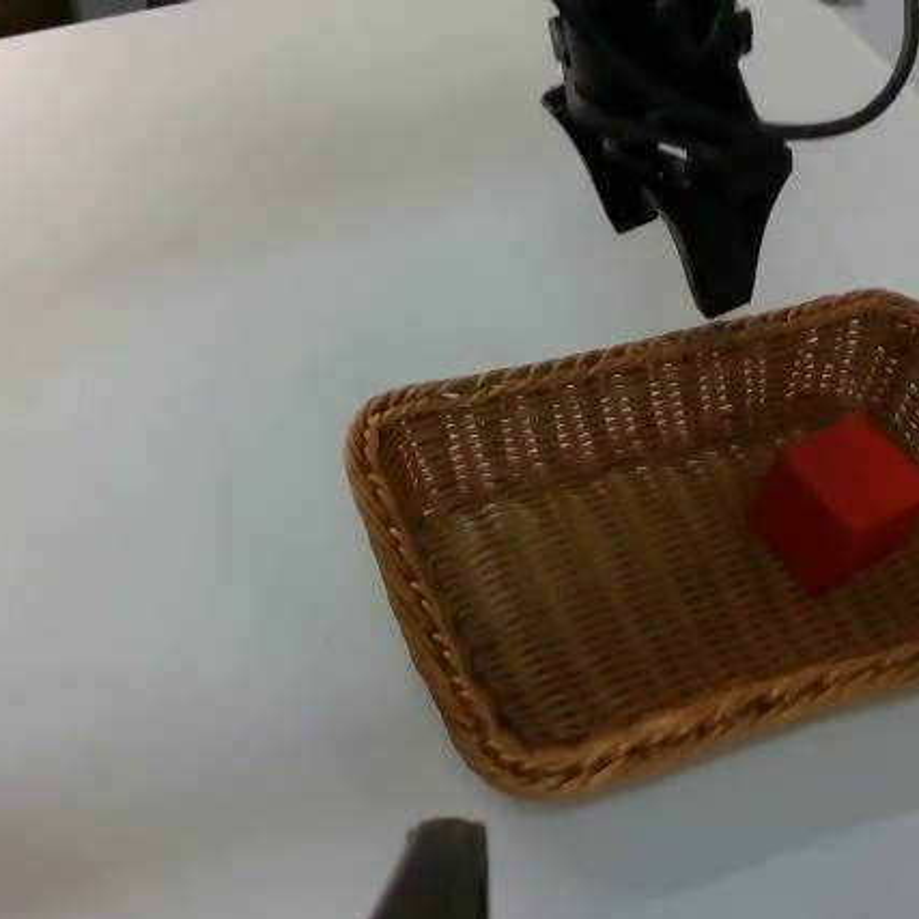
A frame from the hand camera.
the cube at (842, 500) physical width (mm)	69
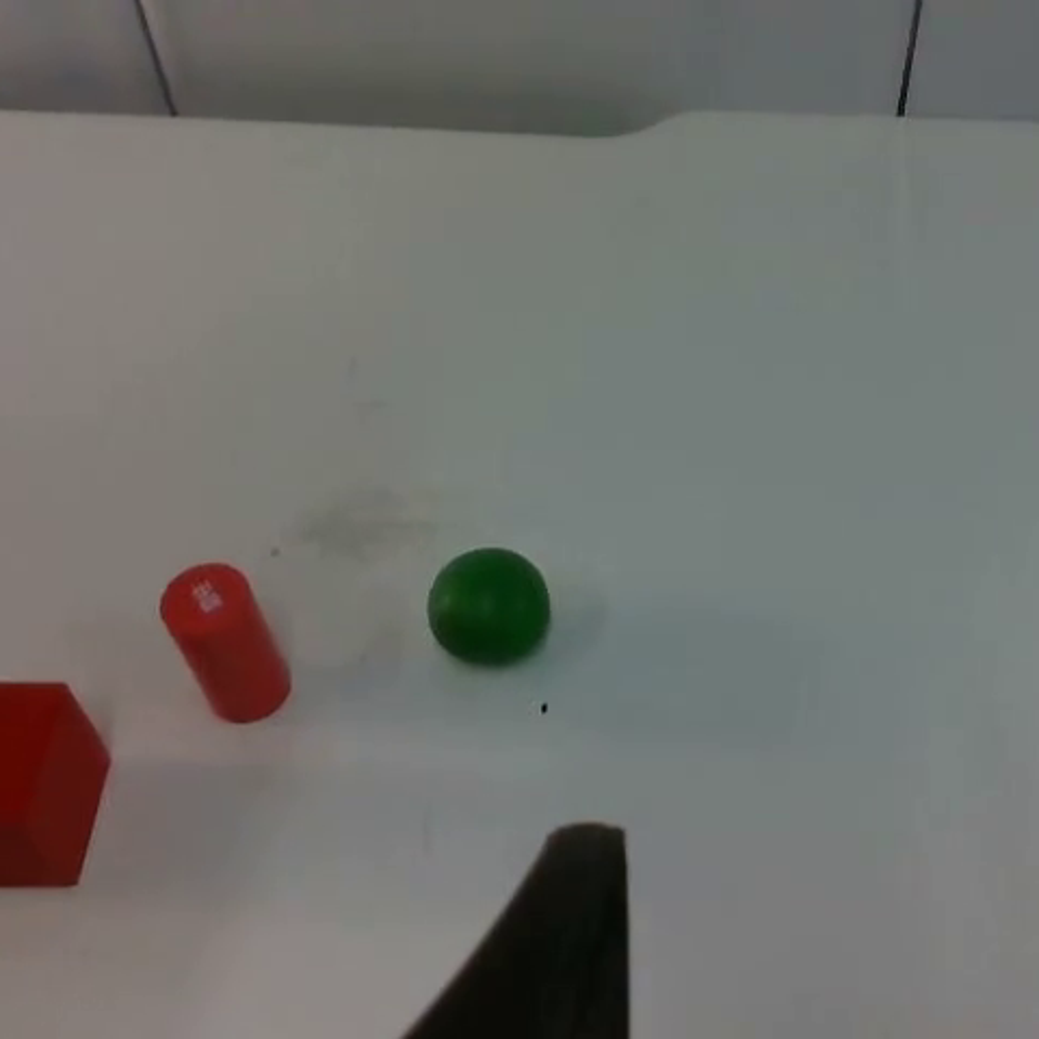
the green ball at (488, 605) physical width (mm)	44
